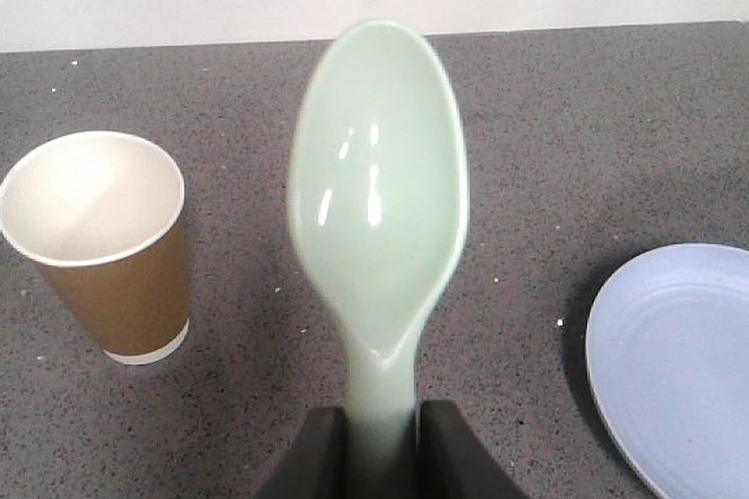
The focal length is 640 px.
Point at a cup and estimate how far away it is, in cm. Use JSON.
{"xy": [98, 241], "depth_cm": 37.4}
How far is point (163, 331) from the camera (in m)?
0.388
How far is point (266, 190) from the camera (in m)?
0.507
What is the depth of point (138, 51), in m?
0.582
